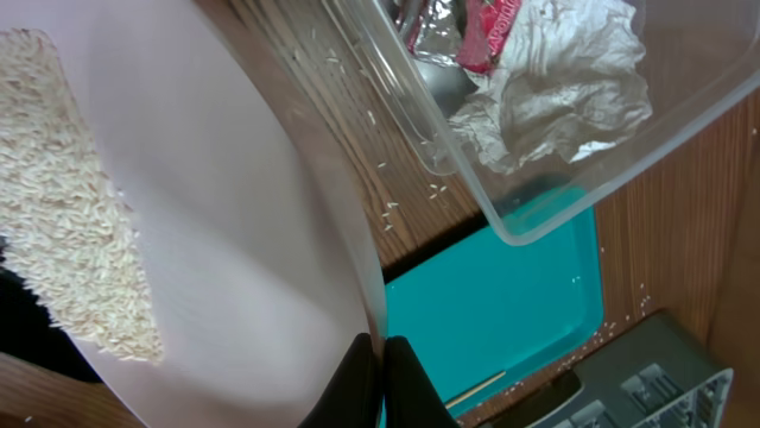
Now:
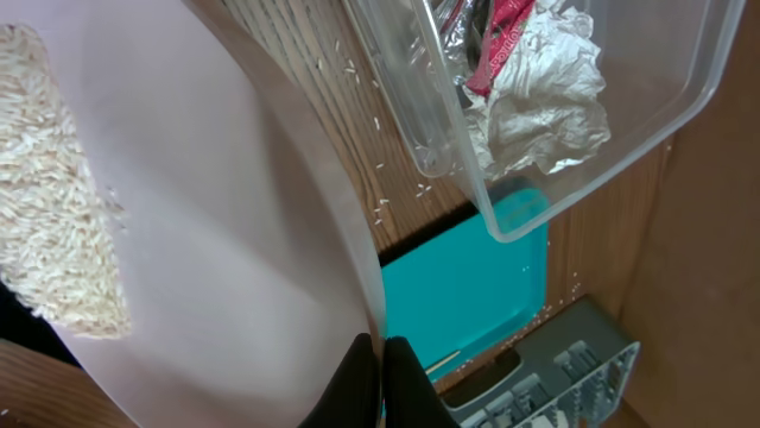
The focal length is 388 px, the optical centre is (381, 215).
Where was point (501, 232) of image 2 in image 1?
[512, 233]
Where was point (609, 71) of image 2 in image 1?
[652, 36]
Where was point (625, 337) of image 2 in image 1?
[713, 362]
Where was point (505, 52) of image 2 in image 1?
[505, 21]
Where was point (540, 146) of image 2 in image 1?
[562, 130]
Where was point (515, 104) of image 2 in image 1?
[530, 83]
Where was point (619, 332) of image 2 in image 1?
[705, 356]
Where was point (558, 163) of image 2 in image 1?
[582, 148]
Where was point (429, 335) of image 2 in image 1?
[466, 354]
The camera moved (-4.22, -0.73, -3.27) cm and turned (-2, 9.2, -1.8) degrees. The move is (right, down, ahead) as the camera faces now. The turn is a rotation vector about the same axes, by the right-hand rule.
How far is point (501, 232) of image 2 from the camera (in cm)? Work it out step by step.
Same point in image 1: (512, 233)
Lens distortion: small
Corrected for the turn = (512, 233) rotated by (2, -9.2, 1.8) degrees = (445, 222)
Disparity in x = 445 - 501 = -56 px
Pixels from centre = 445 - 381 = 64 px
Depth = (focal length * move right - pixels from centre * move ahead) / disparity = (388 * (-4.22) - 64 * (-3.27)) / (-56) = (-1637.36 - (-209.28)) / (-56) = -1428.08 / (-56) = 25.5 cm
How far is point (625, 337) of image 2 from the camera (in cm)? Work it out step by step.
Same point in image 1: (713, 362)
Lens distortion: small
Corrected for the turn = (713, 362) rotated by (2, -9.2, 1.8) degrees = (611, 340)
Disparity in x = 611 - 625 = -14 px
Pixels from centre = 611 - 381 = 230 px
Depth = (focal length * move right - pixels from centre * move ahead) / disparity = (388 * (-4.22) - 230 * (-3.27)) / (-14) = (-1637.36 - (-752.1)) / (-14) = -885.26 / (-14) = 63.2 cm
